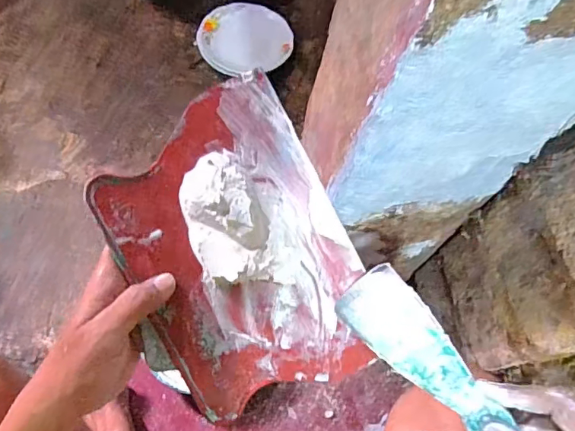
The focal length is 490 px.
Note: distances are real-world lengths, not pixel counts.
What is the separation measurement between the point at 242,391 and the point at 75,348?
111mm

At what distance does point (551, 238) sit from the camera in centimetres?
49.8

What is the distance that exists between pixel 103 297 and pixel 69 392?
0.196 feet

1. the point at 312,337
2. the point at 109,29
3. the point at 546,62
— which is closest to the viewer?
the point at 312,337

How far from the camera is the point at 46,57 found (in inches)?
43.28

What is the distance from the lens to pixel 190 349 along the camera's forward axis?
0.308 meters

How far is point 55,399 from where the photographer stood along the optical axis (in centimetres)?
27.4

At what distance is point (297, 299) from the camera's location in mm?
331

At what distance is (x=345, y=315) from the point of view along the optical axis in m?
0.337

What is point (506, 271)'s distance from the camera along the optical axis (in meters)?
0.584

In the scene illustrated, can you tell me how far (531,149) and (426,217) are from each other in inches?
5.62

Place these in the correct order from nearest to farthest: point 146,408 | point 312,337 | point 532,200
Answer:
1. point 312,337
2. point 532,200
3. point 146,408

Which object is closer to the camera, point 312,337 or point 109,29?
point 312,337

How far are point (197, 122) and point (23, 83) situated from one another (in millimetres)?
940

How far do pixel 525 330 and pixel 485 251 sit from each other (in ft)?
0.330

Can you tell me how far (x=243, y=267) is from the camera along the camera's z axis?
0.979ft

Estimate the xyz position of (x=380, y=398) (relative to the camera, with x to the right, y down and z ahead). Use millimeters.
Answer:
(146, 294, 785)

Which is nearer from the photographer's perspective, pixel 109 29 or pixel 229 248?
pixel 229 248

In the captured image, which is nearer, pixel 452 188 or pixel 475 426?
pixel 475 426

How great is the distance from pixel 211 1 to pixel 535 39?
1.031 m

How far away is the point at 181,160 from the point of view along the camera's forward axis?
1.033 feet

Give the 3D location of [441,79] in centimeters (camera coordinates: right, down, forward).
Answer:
(10.7, -9.5, 37.8)

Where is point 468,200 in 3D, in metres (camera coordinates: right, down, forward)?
(0.200, -0.014, 0.590)
